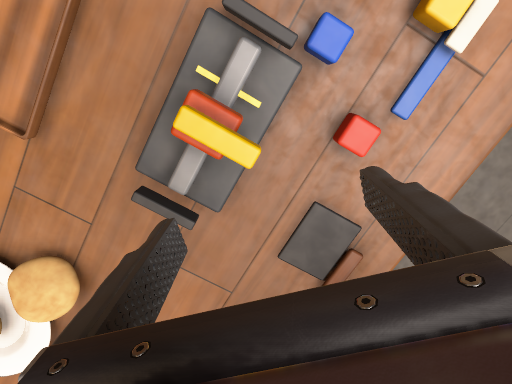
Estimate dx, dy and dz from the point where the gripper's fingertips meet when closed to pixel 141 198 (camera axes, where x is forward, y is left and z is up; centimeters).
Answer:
(22.2, 15.8, 0.4)

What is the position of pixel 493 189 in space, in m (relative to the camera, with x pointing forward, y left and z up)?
(1.276, -0.972, 0.010)

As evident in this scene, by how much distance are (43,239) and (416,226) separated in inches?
23.00

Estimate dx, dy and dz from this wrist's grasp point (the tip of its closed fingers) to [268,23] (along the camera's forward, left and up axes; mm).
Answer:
(153, -6, 195)

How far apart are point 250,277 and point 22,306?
0.363 metres

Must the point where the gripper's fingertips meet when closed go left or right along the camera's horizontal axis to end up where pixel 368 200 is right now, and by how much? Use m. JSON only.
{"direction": "right", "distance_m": 0.054}

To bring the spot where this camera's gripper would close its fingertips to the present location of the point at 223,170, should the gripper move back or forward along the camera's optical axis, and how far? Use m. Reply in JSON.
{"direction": "forward", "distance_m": 0.260}

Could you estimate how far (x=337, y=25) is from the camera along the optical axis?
14.59 inches

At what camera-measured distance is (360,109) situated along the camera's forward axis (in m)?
0.439

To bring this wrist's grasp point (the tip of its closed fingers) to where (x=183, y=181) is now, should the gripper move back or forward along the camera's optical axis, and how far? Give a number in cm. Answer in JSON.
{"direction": "forward", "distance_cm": 24.2}

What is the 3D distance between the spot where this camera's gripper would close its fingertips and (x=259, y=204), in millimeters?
304

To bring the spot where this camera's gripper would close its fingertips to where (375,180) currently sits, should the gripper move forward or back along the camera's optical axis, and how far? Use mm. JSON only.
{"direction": "back", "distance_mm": 32}

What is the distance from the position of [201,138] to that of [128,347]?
0.287 metres

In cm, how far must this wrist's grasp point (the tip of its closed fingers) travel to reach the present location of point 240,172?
26.6

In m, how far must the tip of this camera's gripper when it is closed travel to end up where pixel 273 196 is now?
0.300

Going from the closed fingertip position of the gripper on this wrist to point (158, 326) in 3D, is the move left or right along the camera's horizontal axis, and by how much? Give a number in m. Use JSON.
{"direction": "left", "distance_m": 0.031}

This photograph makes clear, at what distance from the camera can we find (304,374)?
0.052 m

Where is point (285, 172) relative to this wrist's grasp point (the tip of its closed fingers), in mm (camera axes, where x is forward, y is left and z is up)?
(286, -37, 42)

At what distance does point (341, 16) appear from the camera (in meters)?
0.403

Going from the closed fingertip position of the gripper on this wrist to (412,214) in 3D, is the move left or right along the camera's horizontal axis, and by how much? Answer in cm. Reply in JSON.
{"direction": "right", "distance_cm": 4.9}
